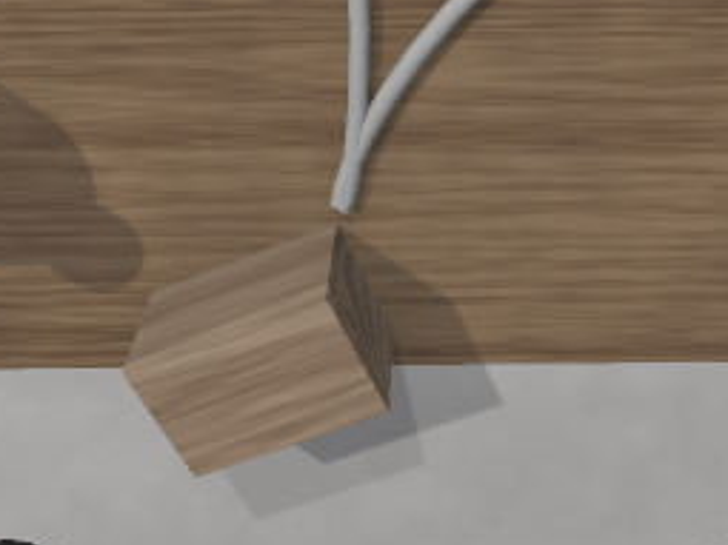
- the block at 264,352 z-depth: 39.2 centimeters
- depth of point 15,429: 47.7 centimeters
- camera-to-point 175,303 distance: 42.5 centimeters
- distance from camera to point 29,389: 46.7 centimeters
- point 549,261 z distance from camera: 42.6 centimeters
- distance point 175,303 to the block at 264,352: 4.9 centimeters
- point 29,389 distance from point 549,261: 20.2 centimeters
